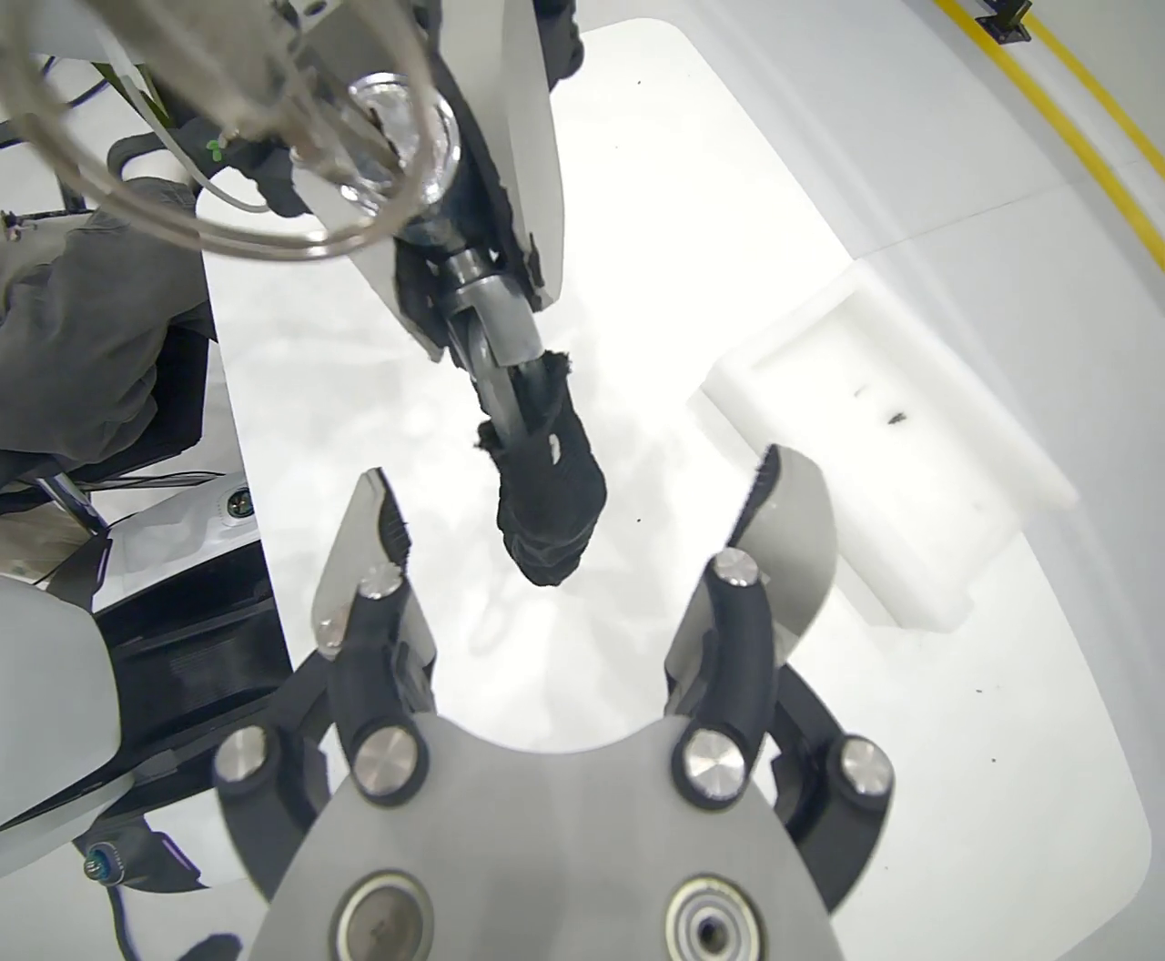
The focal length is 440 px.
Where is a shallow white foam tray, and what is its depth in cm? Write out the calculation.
Position in the image: (932, 475)
Edges: (780, 320), (990, 560)
Span in pixels = √((990 − 780)² + (560 − 320)²) = 319 px
Physical span ≈ 25.9 cm
Depth = focal length × physical span / span in pixels = 440 × 25.9 / 319 = 35.7 cm
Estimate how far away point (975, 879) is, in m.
0.279
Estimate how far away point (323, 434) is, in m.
0.392
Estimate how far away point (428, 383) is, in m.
0.398
